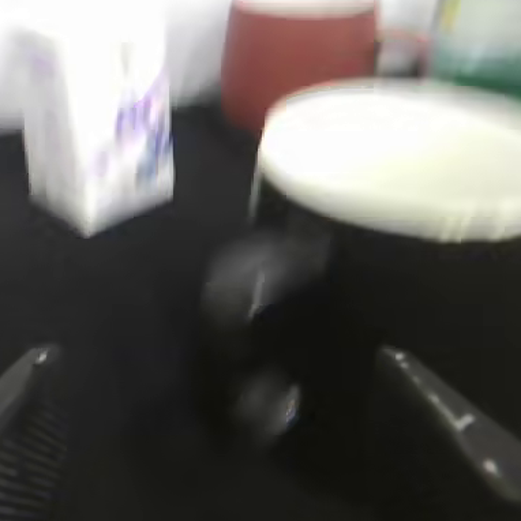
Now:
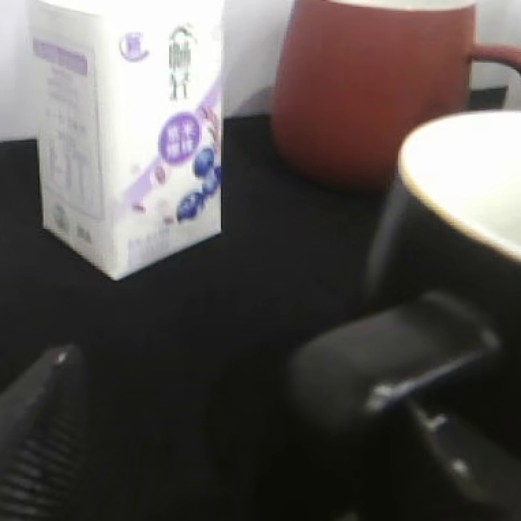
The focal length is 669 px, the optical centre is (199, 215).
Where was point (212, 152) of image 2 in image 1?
[160, 130]
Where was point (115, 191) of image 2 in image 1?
[82, 165]
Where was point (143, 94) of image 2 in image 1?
[99, 90]
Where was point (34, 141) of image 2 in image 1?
[19, 130]
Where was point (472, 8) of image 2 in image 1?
[375, 4]
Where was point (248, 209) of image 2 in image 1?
[197, 176]
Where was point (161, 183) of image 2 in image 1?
[119, 157]
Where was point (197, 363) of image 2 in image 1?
[146, 290]
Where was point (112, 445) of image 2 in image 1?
[81, 344]
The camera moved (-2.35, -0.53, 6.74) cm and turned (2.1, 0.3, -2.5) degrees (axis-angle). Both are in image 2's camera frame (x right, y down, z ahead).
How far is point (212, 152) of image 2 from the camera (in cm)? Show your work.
Match in image 1: (160, 130)
Lens distortion: small
With the camera's turn undone = (160, 130) rotated by (-2.1, -0.3, 2.5) degrees = (160, 153)
Shift in x = 160 - 212 = -52 px
Pixels from centre = 160 - 199 = -39 px
Depth = (focal length · move right - pixels from centre · move ahead) / shift = (669 · (-2.35) - (-39) · 6.74) / (-52) = (-1572.15 - (-262.86)) / (-52) = -1309.29 / (-52) = 25.2 cm
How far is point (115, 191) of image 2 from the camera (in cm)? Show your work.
Match in image 1: (82, 165)
Lens distortion: small
With the camera's turn undone = (82, 165) rotated by (-2.1, -0.3, 2.5) degrees = (80, 184)
Shift in x = 80 - 115 = -35 px
Pixels from centre = 80 - 199 = -119 px
Depth = (focal length · move right - pixels from centre · move ahead) / shift = (669 · (-2.35) - (-119) · 6.74) / (-35) = (-1572.15 - (-802.06)) / (-35) = -770.09 / (-35) = 22.0 cm
